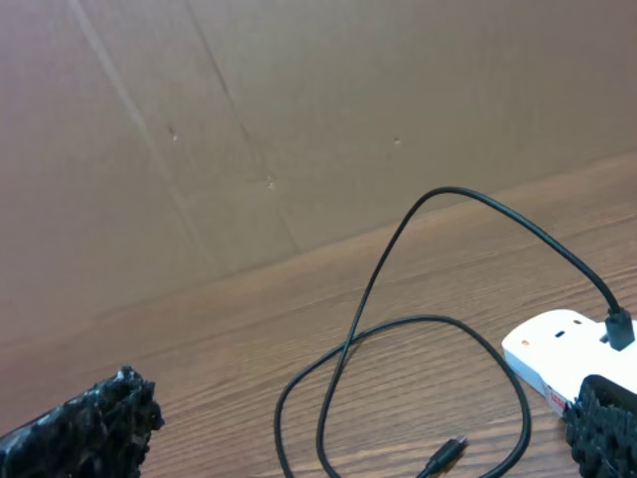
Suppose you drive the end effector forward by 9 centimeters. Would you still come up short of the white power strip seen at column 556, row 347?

yes

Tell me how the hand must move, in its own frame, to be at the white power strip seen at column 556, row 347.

right by 5.0 inches, down by 4.6 inches, forward by 6.4 inches

